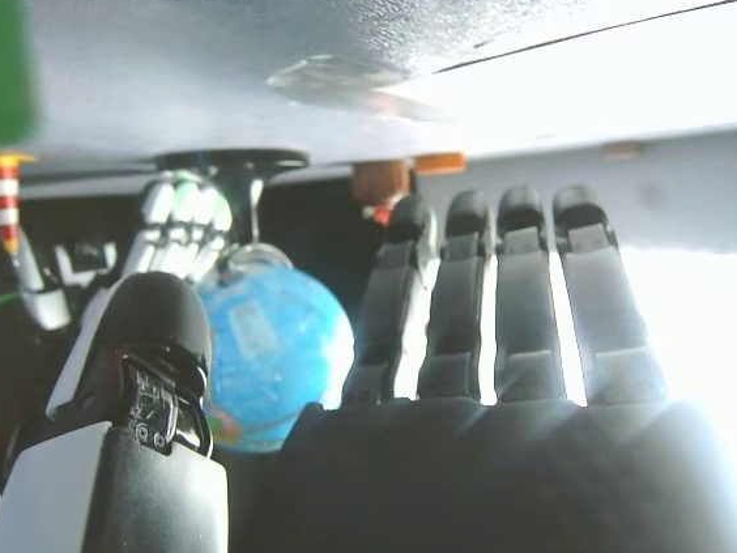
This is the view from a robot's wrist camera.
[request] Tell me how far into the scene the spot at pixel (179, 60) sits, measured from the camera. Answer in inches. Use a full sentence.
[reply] The depth of the spot at pixel (179, 60) is 3.9 inches.
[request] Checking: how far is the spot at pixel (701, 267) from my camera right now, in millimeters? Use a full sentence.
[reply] The range from the camera to the spot at pixel (701, 267) is 447 millimeters.
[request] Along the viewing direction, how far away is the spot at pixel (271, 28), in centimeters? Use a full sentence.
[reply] In camera coordinates, the spot at pixel (271, 28) has a depth of 8.4 centimeters.
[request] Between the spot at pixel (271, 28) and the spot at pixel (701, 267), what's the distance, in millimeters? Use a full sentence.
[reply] The segment joining the spot at pixel (271, 28) and the spot at pixel (701, 267) has a length of 548 millimeters.
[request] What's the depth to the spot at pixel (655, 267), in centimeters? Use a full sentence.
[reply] Looking through the camera, the spot at pixel (655, 267) is about 48.2 centimeters away.
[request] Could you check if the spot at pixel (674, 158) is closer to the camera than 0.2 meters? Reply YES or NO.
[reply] NO.
